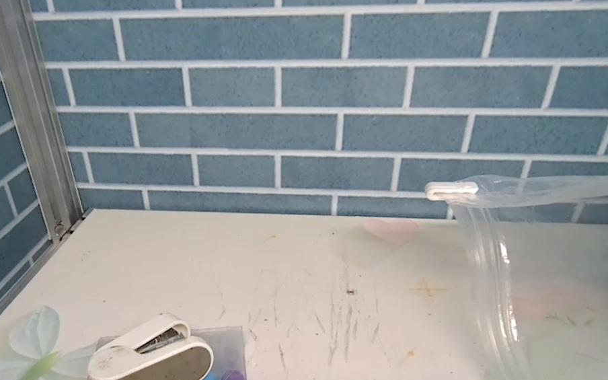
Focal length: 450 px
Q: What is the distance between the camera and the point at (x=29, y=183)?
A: About 0.458 m
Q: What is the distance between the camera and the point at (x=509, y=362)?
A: About 0.296 m
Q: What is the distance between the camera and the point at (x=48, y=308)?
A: About 0.339 m
